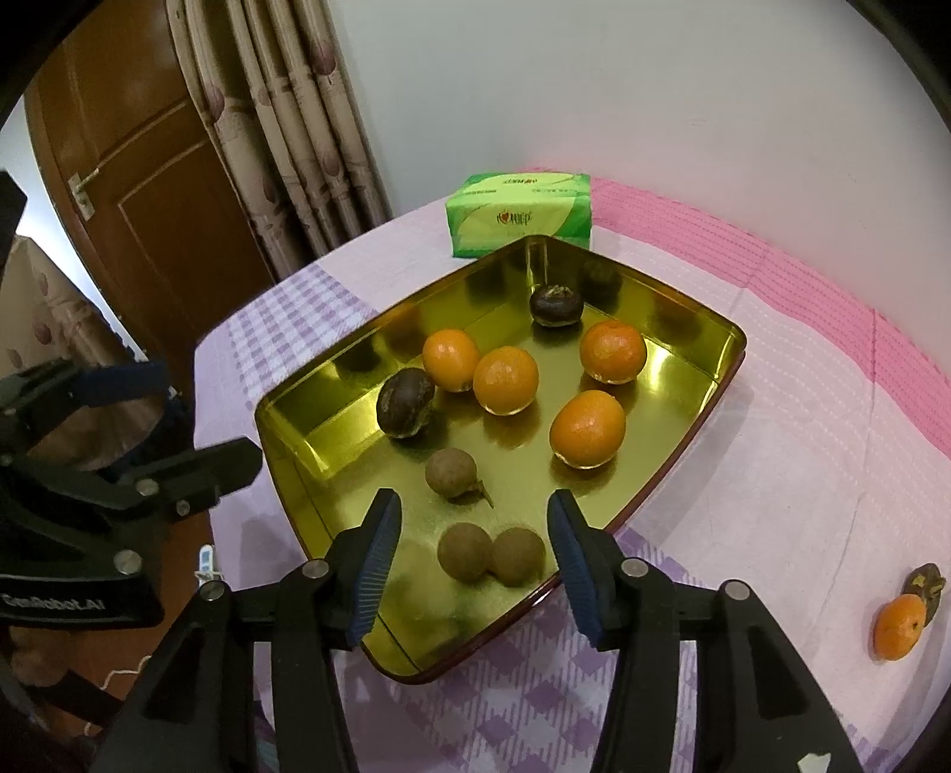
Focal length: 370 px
- Across, is the orange near (587,429) bigger than 0.9 inches?
- Yes.
- Work out how far the gold tray near (634,464) is from the camera's viewpoint. [inches] No need to be exact.
- The gold tray near (634,464) sits 7 inches from the camera.
